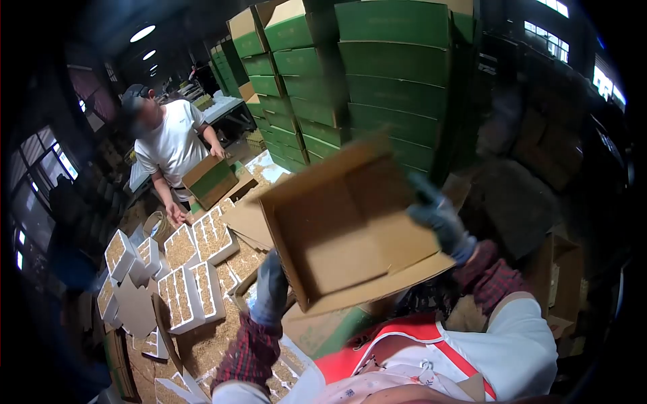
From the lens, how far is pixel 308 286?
343 mm

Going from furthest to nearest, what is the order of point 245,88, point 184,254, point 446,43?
point 245,88 → point 184,254 → point 446,43

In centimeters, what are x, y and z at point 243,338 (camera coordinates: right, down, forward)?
(-14.6, 25.5, 28.5)

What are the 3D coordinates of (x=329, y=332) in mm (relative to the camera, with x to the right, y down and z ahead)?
(15, 465, 594)

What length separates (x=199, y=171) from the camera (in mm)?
1045

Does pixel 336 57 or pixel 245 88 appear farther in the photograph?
pixel 245 88

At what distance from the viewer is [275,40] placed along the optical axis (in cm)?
47.7

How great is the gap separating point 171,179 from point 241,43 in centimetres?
97.1

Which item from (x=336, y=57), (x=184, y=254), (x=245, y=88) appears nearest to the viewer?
(x=336, y=57)

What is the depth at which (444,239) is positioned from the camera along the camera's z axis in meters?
0.285

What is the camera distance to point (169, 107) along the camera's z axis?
0.900 m

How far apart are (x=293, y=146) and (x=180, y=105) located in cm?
83.1

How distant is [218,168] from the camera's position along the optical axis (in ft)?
3.409

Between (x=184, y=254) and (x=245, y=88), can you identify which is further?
(x=245, y=88)

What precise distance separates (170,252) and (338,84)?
3.442 feet

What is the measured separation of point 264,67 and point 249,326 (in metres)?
0.753

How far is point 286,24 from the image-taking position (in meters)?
0.403

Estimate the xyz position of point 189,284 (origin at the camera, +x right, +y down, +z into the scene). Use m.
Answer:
(-0.518, 0.341, 0.613)

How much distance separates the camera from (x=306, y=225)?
0.359 meters

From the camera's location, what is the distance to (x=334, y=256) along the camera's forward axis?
0.338m

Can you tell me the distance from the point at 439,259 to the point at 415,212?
0.309 ft

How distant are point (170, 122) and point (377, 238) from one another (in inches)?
50.08

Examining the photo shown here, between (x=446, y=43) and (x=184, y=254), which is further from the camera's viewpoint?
(x=184, y=254)
